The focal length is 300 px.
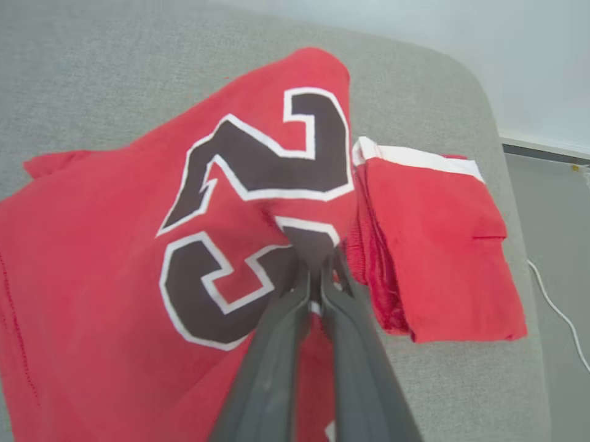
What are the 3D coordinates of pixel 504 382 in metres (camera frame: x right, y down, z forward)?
(0.188, 0.145, 0.241)

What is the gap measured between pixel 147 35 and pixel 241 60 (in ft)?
0.271

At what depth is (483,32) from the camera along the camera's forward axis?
1.565 feet

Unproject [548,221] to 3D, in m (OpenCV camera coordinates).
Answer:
(0.695, -0.001, 0.758)

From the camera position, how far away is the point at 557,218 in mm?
767

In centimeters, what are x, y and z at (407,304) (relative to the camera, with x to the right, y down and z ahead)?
(7.3, 5.4, 18.6)

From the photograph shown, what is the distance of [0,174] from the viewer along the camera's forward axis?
21.9 centimetres

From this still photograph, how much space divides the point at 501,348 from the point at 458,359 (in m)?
0.052

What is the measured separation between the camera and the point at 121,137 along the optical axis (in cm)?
24.3

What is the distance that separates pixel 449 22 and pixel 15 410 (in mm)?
646

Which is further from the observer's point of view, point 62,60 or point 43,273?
point 62,60

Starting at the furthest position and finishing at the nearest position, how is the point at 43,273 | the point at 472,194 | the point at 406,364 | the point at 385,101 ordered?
the point at 385,101
the point at 472,194
the point at 406,364
the point at 43,273

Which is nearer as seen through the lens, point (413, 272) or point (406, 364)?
point (413, 272)

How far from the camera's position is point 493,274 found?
24.4cm

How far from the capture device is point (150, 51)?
11.05 inches

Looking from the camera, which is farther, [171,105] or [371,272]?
[171,105]

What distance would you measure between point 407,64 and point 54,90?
0.335 meters

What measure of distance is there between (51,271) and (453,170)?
0.300 metres

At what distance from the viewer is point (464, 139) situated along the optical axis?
32.6cm

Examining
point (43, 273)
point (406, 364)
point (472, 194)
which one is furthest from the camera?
point (472, 194)

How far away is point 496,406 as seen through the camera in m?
0.233

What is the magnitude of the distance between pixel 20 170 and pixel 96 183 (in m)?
0.072

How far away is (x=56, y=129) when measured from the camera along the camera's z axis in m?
0.237
